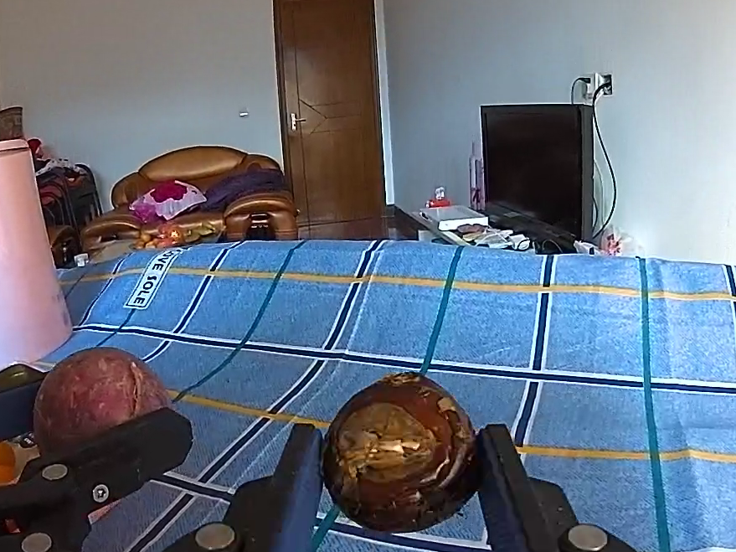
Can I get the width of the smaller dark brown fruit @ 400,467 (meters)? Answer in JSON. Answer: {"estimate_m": 0.036}
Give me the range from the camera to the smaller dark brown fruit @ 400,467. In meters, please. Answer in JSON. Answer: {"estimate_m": 0.106}
